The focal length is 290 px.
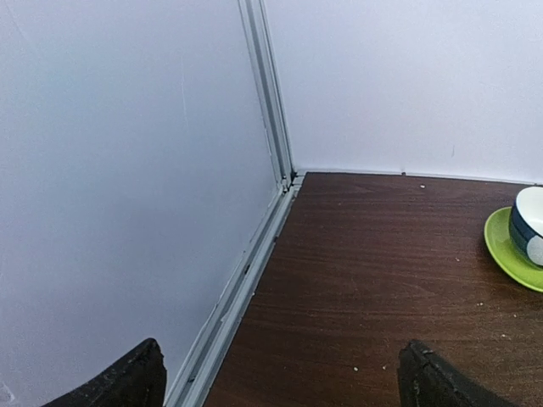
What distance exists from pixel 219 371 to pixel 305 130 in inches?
16.21

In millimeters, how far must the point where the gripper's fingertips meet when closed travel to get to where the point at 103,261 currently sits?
163

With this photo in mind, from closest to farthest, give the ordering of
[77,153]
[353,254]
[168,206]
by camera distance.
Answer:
[77,153], [168,206], [353,254]

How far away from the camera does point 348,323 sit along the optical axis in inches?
10.40

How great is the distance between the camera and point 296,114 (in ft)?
1.595

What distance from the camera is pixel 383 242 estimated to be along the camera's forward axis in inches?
13.52

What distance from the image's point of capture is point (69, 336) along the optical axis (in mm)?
150

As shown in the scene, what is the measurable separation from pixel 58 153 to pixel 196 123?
0.549 ft

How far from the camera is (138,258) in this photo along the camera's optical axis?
0.221 m

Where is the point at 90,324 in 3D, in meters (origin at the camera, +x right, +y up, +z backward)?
(-0.139, -0.083, -0.168)

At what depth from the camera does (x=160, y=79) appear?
0.765 feet

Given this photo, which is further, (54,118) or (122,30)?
(122,30)

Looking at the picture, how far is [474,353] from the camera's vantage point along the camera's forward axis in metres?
0.203

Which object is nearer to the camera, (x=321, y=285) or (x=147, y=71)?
(x=147, y=71)

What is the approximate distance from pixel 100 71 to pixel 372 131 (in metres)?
0.417

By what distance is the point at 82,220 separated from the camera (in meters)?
0.168

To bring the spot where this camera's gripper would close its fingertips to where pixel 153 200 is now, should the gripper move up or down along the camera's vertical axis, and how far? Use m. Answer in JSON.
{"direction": "up", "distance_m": 0.063}

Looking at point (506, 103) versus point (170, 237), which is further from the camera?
point (506, 103)

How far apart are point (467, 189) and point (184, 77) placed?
43.6 centimetres

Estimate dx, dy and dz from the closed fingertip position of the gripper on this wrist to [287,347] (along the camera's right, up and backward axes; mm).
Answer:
(7, -78, -162)

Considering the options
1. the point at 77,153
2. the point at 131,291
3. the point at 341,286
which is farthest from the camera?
the point at 341,286

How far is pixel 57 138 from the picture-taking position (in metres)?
0.143

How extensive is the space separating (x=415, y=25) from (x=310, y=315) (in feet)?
1.390

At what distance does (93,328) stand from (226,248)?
0.210 metres

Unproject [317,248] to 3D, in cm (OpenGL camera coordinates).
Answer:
(4.9, -4.5, -35.7)

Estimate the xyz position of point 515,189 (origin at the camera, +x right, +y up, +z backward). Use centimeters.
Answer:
(39.8, 3.8, -36.6)

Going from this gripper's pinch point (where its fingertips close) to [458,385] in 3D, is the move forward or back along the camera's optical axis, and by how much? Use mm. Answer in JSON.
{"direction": "back", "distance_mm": 35}
